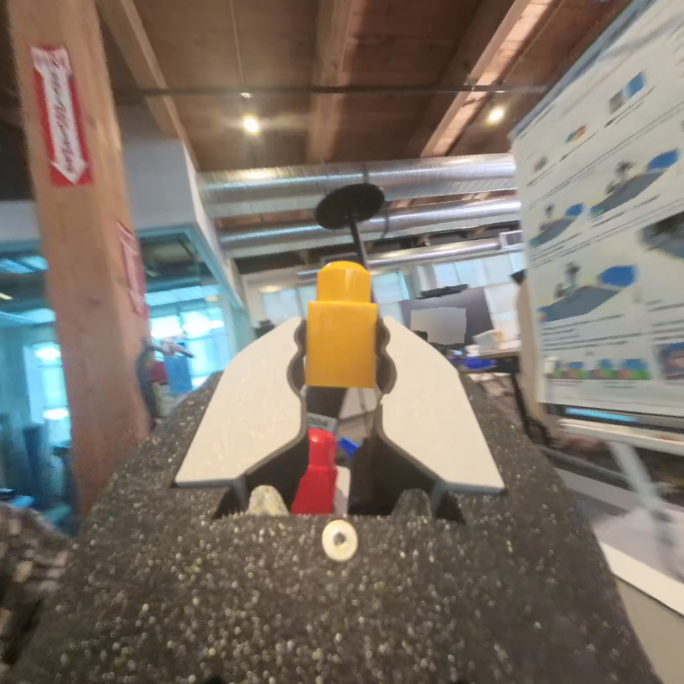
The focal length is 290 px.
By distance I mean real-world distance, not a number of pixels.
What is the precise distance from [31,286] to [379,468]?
16.580 ft

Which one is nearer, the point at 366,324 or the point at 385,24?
the point at 366,324

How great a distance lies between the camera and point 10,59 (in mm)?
1746

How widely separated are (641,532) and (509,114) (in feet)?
13.77

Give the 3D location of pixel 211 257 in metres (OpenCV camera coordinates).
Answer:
(-1.323, -0.854, 2.909)

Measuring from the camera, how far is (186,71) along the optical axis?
2.11 metres

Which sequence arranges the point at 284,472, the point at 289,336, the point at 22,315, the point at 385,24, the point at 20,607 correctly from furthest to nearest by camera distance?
the point at 22,315 > the point at 385,24 > the point at 20,607 > the point at 289,336 > the point at 284,472

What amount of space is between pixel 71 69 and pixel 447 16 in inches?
104.22

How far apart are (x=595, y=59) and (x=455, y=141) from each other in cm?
380.9

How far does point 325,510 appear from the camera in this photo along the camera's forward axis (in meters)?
0.18

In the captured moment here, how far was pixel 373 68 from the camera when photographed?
2.42 meters

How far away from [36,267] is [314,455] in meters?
3.52

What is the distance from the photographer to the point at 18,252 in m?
2.19

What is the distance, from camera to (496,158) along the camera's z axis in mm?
3274

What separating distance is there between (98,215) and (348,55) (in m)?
2.52

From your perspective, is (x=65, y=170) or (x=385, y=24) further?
(x=385, y=24)

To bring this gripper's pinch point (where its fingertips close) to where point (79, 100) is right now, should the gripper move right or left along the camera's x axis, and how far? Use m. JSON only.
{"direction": "left", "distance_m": 0.782}

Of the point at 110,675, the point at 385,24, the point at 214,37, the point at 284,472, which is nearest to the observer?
the point at 110,675

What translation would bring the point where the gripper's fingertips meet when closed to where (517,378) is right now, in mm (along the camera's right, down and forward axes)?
(1520, 325, 2337)

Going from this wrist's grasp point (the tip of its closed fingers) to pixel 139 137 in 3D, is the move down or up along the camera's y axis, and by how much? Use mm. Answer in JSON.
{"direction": "up", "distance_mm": 1604}

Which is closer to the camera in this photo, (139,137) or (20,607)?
(20,607)

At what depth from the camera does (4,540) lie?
317mm

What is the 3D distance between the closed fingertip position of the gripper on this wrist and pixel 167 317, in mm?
5355

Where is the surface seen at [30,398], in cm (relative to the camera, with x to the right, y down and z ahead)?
(-399.2, 72.0, 368.1)

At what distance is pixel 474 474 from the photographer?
6.4 cm

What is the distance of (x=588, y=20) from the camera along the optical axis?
2.44 metres

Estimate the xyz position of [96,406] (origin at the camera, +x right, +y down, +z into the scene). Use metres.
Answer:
(-0.647, 0.170, 0.757)
